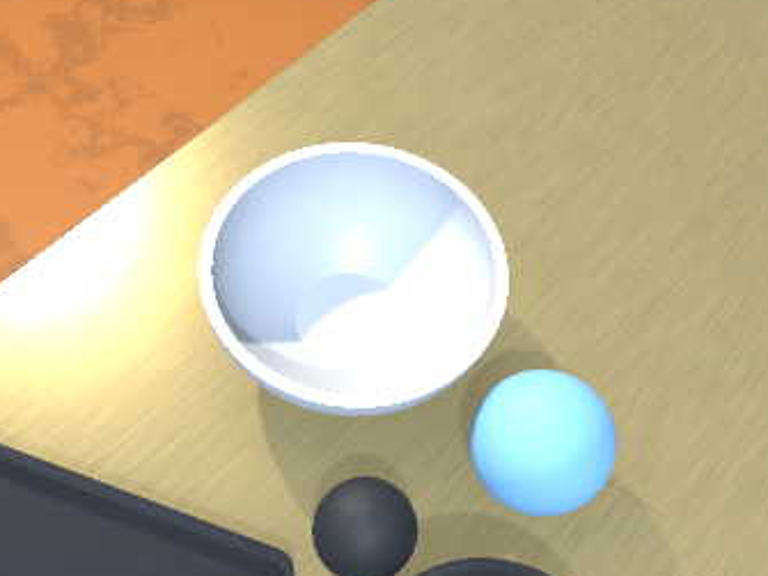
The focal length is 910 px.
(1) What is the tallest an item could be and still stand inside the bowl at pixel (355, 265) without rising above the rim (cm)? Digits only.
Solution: 5
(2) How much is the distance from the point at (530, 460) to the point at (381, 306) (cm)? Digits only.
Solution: 11
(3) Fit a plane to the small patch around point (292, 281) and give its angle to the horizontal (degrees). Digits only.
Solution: 36
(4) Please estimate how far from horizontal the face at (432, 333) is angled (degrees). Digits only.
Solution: 40
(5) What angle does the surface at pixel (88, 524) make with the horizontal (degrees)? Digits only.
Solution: 0
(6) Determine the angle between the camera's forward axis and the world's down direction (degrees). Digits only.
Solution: 31
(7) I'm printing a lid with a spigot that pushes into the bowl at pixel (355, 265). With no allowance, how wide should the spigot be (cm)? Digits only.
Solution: 11
